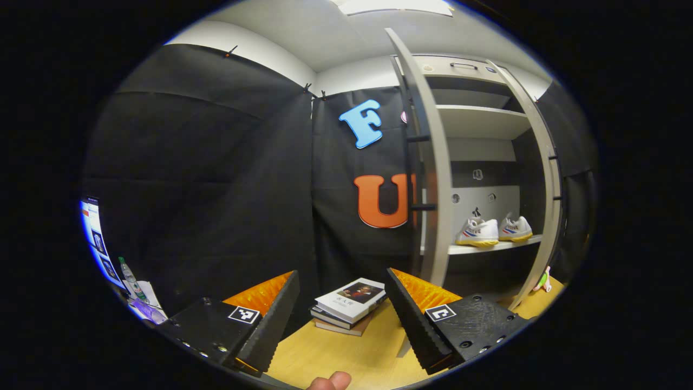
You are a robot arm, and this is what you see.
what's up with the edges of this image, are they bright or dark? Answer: dark, with a round fisheye border
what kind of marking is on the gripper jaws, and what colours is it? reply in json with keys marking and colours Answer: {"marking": "square fiducial-style tag", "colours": ["black", "white"]}
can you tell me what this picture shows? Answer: it's a fisheye view of a two-jawed gripper over a wooden surface with a small stack of books, next to an open cabinet holding a pair of sneakers, with black fabric and big colourful letters behind.
How far back from the lens is the point at [340, 170]? Answer: 0.881 meters
Along the viewing direction, how far away is the grey shoe cabinet near [476, 121]? Answer: 0.397 meters
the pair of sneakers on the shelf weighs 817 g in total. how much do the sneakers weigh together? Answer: 817 g
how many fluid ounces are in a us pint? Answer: there are 16 us fluid ounces in a us pint.
